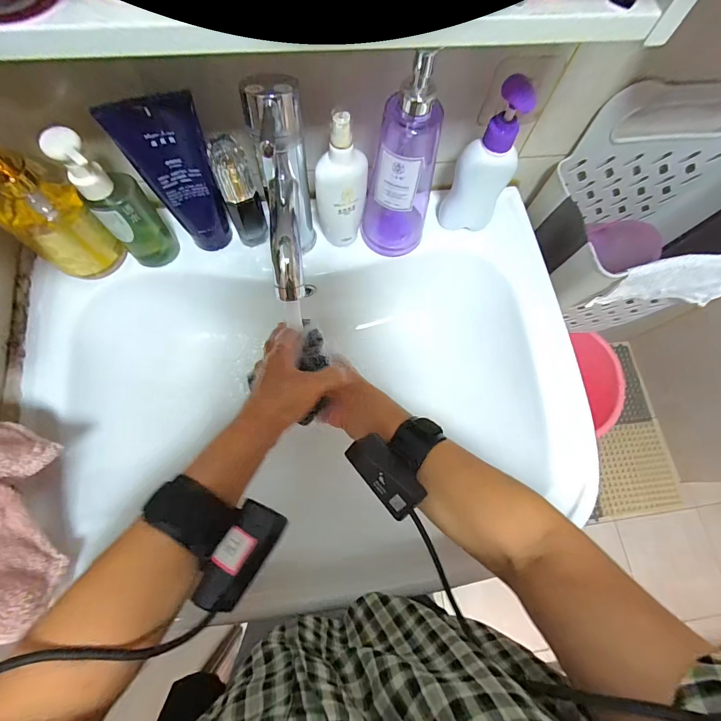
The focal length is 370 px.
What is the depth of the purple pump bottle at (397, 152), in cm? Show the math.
Edges: (429, 48), (386, 256)
Physical size ≈ 21.8 cm
Size in pixels = √((429 - 386)² + (256 - 48)²) = 212 px
Distance = focal length · physical size / size in pixels = 370 · 21.8 / 212 = 38.0 cm
